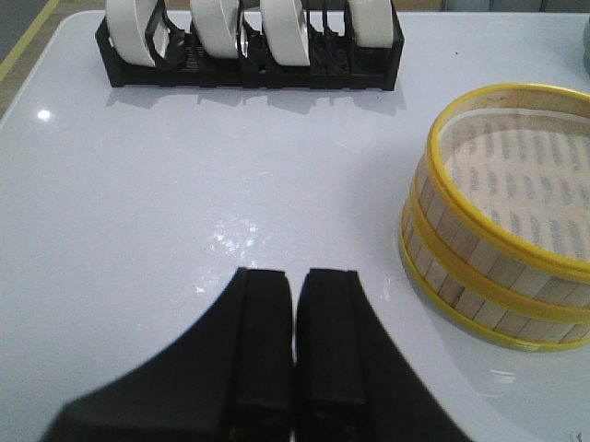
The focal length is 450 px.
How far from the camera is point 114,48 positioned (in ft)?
2.011

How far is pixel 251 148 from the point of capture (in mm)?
567

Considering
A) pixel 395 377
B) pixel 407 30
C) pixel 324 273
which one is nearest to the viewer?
pixel 395 377

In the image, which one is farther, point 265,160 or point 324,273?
point 265,160

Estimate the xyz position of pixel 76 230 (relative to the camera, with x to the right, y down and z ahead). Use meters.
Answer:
(-0.228, 0.031, 0.474)

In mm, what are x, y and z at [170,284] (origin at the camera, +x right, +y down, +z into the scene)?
(-120, 81, 434)

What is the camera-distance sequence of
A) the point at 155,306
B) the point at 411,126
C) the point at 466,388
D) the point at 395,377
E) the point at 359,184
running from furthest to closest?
the point at 411,126 > the point at 359,184 > the point at 155,306 > the point at 466,388 > the point at 395,377

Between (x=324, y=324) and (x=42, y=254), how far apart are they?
17.48 inches

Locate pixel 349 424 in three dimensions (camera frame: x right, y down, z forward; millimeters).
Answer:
(9, 36, 74)

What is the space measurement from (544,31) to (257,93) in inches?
19.85

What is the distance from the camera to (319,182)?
0.531 m

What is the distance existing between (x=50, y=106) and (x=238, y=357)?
0.638 meters

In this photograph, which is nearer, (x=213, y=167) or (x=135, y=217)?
(x=135, y=217)

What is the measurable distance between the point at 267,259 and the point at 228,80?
0.983 ft

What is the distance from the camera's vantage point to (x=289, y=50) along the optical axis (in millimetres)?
608

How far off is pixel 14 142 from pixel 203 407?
23.94 inches

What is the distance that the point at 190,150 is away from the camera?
56.1 centimetres

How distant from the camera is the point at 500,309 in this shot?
370mm

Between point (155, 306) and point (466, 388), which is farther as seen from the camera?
point (155, 306)

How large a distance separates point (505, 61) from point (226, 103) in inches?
17.15

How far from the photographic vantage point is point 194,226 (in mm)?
481

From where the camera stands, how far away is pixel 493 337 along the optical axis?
396mm

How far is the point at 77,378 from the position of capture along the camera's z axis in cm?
37.7
